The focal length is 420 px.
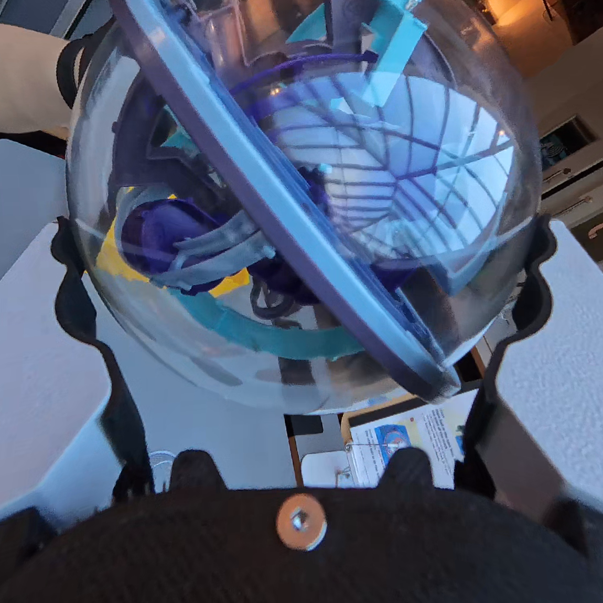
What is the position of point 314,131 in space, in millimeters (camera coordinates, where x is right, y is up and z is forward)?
(3, 39, 91)

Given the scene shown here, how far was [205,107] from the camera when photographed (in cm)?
7.5

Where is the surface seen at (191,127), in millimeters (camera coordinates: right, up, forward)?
(-21, 34, 76)

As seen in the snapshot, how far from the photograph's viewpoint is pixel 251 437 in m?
0.853

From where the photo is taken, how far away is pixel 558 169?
14.710 ft

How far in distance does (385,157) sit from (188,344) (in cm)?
6.8

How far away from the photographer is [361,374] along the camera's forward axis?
112 mm

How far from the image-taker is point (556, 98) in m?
4.529

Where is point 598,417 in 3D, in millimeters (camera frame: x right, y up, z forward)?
(46, -17, 69)

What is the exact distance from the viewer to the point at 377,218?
94 millimetres

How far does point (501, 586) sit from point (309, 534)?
22 millimetres

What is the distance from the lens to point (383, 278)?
0.096m

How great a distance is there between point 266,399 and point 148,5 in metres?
0.101

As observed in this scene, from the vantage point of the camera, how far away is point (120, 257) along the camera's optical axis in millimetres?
105

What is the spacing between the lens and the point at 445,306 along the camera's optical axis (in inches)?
4.15

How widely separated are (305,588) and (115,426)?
4.0cm

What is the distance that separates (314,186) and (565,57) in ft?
20.018

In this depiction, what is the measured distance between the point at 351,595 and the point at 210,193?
0.247 ft
